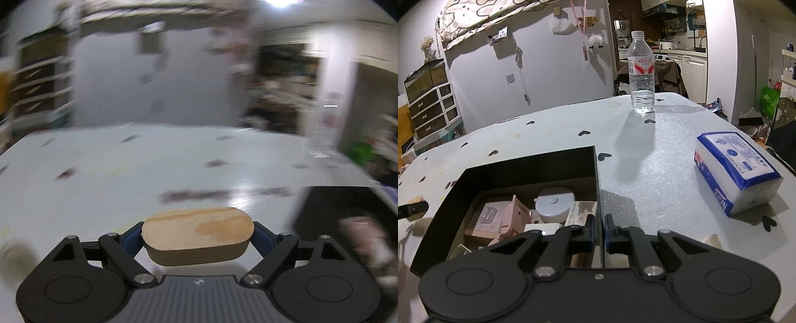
what is distance between the round white case located at (555, 206) and the black box located at (522, 171)
In cm, please. Roughly is fine. Write numbers in words.
=> Six centimetres
Let me know the depth of the black box located at (522, 171). In cm, please. Roughly is fine. Write numbers in words.
=> Twenty-two centimetres
Depth check: is pixel (731, 95) in front of pixel (482, 244) from the camera's point of view? (Y/N)
=> N
More than 10 centimetres between the camera and the round white case located at (555, 206)? (Y/N)
=> Y
Please estimate how far pixel (735, 162) lies from pixel (655, 43). In cm, please. Roughly is fine. Write numbers in words.
=> Three hundred two centimetres
Which is the more faraway one, pixel (478, 132) or pixel (622, 155)?
=> Pixel (478, 132)
